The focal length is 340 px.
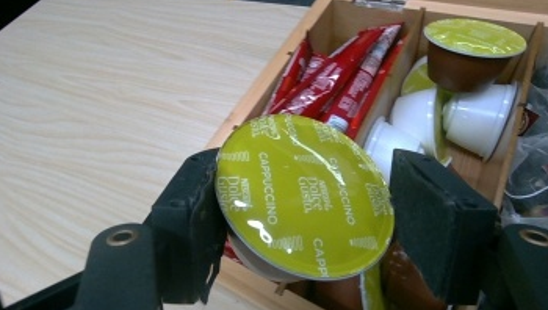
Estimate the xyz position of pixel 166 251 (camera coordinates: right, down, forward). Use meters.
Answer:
(-0.022, 0.020, 0.071)

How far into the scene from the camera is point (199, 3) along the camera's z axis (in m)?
0.44

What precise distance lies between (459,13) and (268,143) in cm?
20.7

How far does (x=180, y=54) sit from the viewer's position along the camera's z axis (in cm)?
38.7

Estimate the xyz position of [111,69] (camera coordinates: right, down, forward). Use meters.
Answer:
(-0.189, -0.100, 0.397)

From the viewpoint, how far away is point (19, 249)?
279 millimetres

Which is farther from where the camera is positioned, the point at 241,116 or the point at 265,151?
the point at 241,116

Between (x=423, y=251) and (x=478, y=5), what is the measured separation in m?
0.22

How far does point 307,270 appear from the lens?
0.08 meters

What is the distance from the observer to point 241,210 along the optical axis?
0.271ft

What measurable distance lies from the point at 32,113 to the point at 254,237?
0.41 meters

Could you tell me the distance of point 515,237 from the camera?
0.06m

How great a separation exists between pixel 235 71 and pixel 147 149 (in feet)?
0.39

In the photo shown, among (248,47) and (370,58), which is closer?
(370,58)

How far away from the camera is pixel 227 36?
0.39 m

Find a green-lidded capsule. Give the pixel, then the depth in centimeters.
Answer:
(304, 194), 8.7 centimeters

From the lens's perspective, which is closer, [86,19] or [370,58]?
[370,58]

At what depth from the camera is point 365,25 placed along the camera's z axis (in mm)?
265
